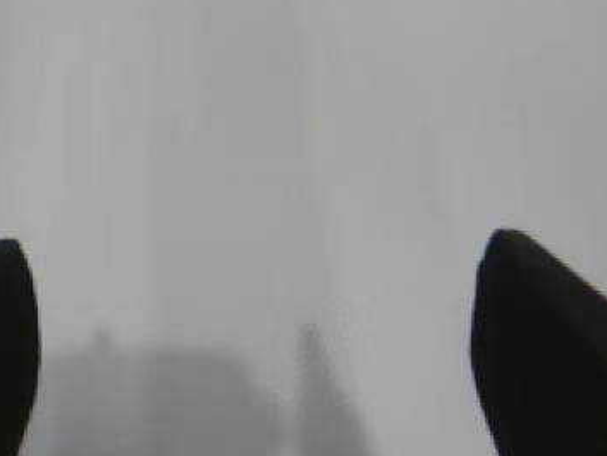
Question: Of the two, the spot at <313, 374> and the spot at <104, 62>, which is closest to the camera? Answer in a sentence.
Answer: Checking the spot at <313, 374> against the spot at <104, 62>, the one with less depth is the spot at <313, 374>.

Question: How far away from the viewer does the spot at <478, 136> sit in inches? Answer in a sentence.
Answer: In this image, the depth of the spot at <478, 136> is roughly 12.1 inches.

Question: Along the viewing direction, how far away is the spot at <14, 150> in inches? Answer in a sentence.
Answer: The spot at <14, 150> appears at a camera distance of 11.5 inches.

